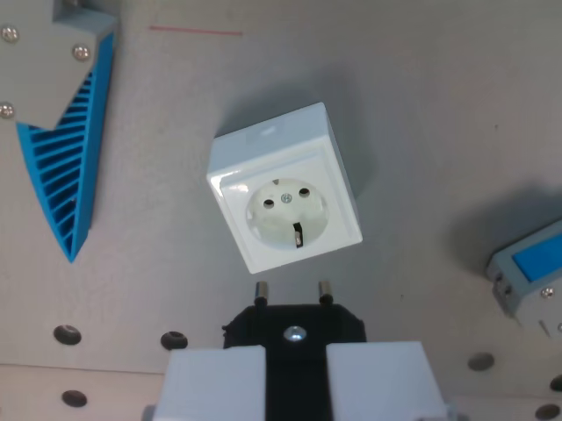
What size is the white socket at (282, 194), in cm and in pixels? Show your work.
True size ≈ 7.2 cm
Opposite edges: (260, 124), (303, 258)
Size in pixels = sqrt((303 - 260)^2 + (258 - 124)^2) = 141 px
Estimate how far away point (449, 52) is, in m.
0.27
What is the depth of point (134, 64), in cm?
26.6
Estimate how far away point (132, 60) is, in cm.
26.6
